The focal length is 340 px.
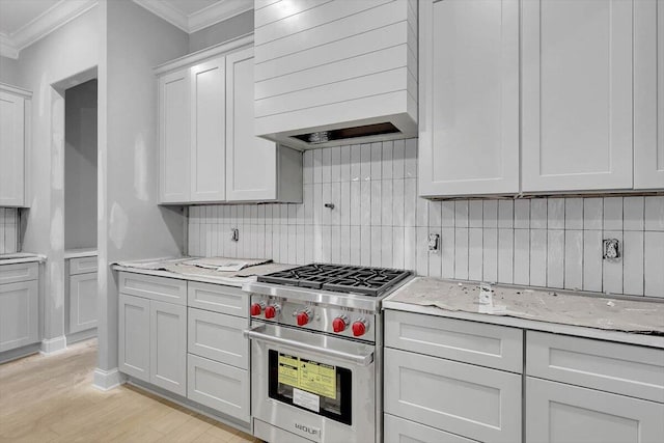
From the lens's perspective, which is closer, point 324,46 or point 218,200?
point 324,46

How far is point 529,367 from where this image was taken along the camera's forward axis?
1.29 m

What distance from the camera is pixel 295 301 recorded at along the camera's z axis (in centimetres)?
178

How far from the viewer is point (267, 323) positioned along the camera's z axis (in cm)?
187

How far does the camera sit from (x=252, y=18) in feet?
9.02

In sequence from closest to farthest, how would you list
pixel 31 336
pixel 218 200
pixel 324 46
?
pixel 324 46 → pixel 218 200 → pixel 31 336

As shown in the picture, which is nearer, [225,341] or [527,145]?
[527,145]

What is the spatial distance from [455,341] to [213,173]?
1993mm

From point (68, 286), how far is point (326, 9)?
3432 millimetres

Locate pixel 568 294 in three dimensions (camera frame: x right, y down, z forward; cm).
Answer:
(114, 35, 166)

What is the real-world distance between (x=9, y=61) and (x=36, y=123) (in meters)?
0.87

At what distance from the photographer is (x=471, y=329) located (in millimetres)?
1380

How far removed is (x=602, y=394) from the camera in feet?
3.87

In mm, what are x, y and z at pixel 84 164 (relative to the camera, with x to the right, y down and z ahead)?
(-2784, -642, 3865)

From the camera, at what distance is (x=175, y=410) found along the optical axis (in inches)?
89.9

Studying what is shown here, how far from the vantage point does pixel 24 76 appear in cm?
347

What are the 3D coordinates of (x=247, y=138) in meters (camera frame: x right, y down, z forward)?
(-0.59, -0.58, 2.38)

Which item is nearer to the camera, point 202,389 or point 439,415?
point 439,415

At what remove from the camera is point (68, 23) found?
9.88ft

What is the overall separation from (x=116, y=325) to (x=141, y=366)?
1.34 ft

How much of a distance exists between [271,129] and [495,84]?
1191mm

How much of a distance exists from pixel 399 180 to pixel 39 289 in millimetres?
3465

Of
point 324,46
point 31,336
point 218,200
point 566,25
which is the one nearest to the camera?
point 566,25
